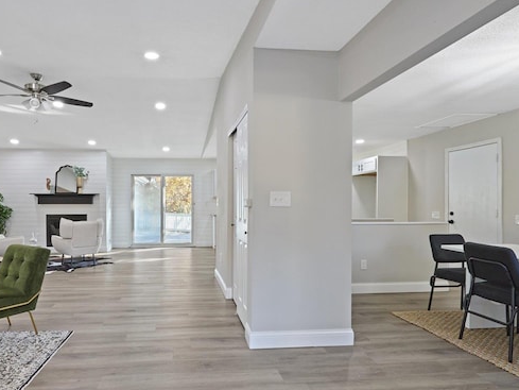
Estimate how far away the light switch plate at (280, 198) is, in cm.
292.6
